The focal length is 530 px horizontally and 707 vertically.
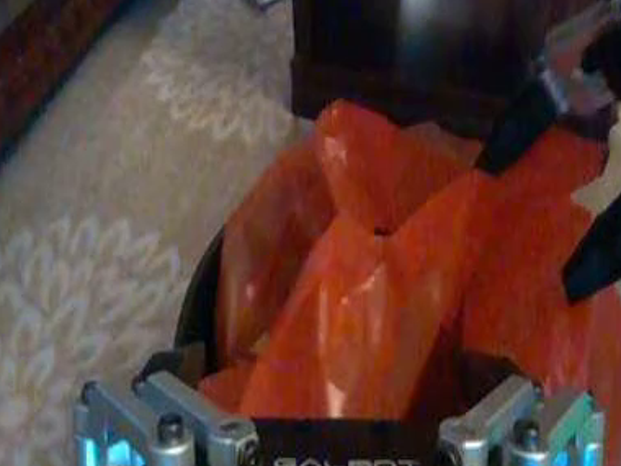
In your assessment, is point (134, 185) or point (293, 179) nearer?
point (293, 179)

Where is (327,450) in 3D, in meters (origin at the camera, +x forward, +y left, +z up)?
(0.132, -0.004, -0.039)

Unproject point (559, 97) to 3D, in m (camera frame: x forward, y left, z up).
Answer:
(0.289, -0.136, 0.056)

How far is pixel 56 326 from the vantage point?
24.97 inches

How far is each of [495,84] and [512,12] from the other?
0.260 feet

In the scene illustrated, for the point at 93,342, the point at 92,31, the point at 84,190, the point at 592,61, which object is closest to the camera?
the point at 592,61

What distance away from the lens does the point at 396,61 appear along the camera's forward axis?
0.738m

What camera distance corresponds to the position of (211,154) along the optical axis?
2.583 feet

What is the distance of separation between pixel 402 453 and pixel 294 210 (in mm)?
186

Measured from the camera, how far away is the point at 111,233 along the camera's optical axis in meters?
0.711

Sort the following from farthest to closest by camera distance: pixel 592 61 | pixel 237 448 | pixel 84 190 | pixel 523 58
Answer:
pixel 84 190
pixel 523 58
pixel 592 61
pixel 237 448

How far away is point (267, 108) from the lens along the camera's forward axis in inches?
33.17

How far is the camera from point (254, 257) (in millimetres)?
327

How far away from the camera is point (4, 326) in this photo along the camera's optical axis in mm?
637

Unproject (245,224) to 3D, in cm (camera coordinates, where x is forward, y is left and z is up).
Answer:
(33.5, 4.0, 0.4)

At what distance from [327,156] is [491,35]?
1.559 feet

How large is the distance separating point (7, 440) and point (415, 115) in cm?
58.8

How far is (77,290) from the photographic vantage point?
663 millimetres

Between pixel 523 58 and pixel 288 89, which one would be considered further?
pixel 288 89

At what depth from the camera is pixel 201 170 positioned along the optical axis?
770mm

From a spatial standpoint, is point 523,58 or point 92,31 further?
point 92,31

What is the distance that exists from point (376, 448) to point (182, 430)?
0.047 m

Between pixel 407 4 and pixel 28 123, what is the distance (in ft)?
2.011
